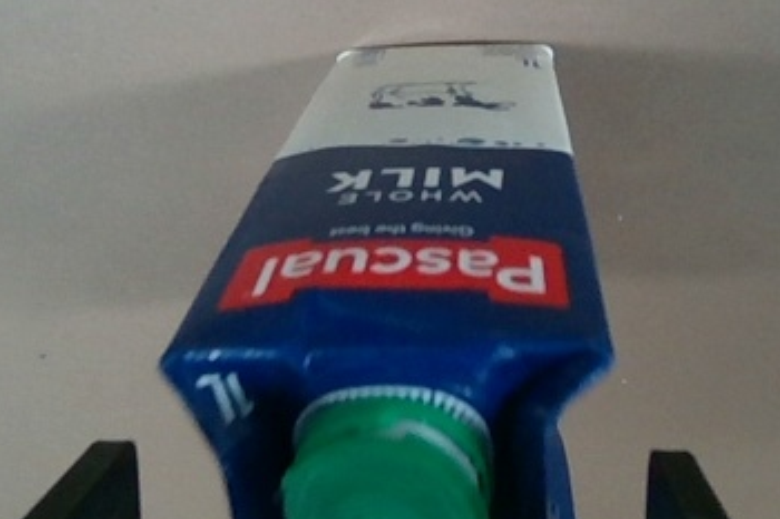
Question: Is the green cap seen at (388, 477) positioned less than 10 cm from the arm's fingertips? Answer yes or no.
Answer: yes

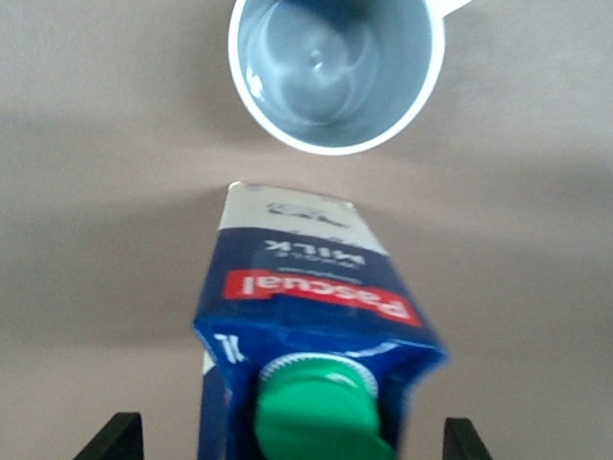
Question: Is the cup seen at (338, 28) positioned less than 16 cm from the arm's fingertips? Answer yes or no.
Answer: no

